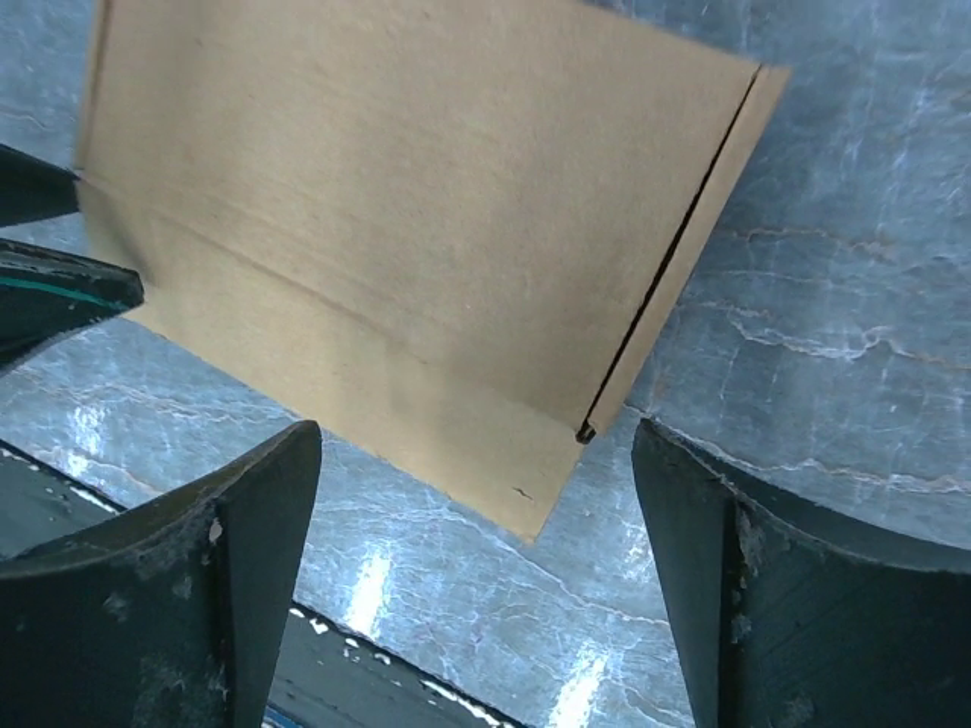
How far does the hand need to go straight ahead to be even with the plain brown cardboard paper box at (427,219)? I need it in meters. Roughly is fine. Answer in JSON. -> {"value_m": 0.04}
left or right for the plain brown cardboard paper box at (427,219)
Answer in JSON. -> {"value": "left"}
